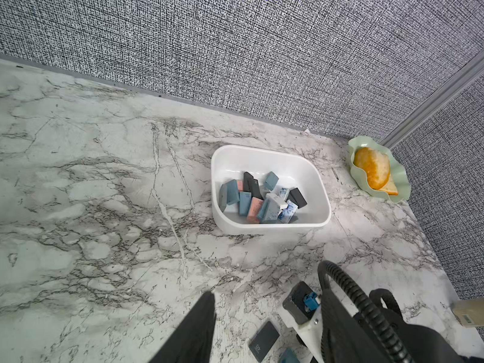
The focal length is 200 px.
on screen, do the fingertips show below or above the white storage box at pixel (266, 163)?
Below.
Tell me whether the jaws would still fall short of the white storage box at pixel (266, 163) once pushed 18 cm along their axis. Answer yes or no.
Yes.
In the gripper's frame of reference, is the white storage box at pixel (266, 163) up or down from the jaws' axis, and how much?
Down by 7.5 cm.
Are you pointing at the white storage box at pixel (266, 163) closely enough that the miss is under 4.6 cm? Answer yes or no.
No.
